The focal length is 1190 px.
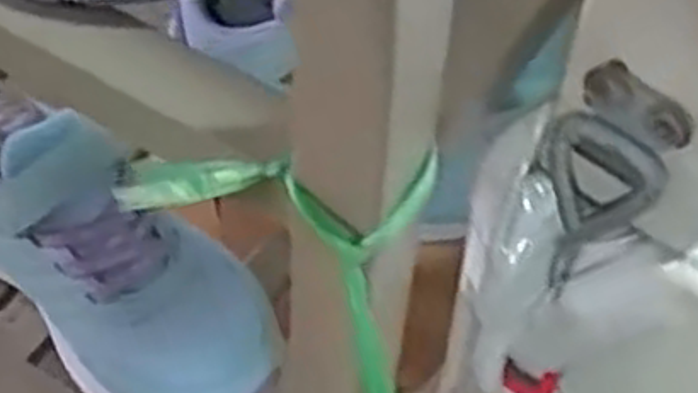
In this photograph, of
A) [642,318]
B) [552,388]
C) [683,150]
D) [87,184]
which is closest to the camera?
[683,150]

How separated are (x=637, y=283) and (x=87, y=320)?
23.2cm

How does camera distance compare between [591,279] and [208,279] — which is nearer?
[591,279]

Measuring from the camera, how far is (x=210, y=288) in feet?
1.42

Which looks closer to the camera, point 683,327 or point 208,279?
point 683,327

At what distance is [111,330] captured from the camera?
1.413ft

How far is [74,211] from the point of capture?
42.2 cm

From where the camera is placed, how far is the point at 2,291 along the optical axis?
48.5 centimetres

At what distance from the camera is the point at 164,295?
42.9cm

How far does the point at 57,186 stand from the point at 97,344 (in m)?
0.06

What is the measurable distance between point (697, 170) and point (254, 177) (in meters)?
0.09

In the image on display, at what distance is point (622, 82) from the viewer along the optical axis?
240 millimetres

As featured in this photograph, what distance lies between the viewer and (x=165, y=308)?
0.43 m

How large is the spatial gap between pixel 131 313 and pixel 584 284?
20.8 cm

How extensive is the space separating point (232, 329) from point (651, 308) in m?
0.20

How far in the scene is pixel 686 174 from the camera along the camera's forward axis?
24.4 cm

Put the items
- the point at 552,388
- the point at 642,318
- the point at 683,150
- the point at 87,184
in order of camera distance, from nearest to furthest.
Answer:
the point at 683,150 → the point at 642,318 → the point at 552,388 → the point at 87,184

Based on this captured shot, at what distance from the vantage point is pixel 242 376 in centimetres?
42.7

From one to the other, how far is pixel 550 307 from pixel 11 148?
0.22 meters

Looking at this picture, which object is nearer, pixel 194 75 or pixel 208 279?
pixel 194 75

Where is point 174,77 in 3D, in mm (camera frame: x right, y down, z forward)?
(-37, -25, 248)

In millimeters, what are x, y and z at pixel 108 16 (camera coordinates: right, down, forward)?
(-52, -39, 253)

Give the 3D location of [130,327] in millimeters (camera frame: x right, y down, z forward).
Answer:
(-80, 48, 429)
